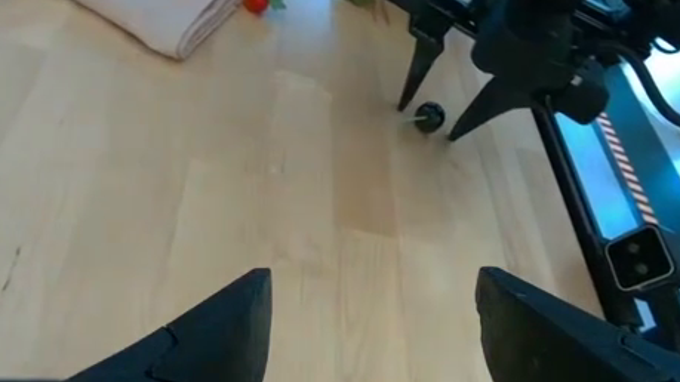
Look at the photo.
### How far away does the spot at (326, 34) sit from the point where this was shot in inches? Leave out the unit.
16.6

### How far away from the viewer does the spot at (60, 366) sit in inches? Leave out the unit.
7.6

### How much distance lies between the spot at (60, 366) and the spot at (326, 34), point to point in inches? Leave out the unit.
13.0

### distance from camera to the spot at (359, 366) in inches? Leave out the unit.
10.2

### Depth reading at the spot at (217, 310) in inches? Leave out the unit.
3.1

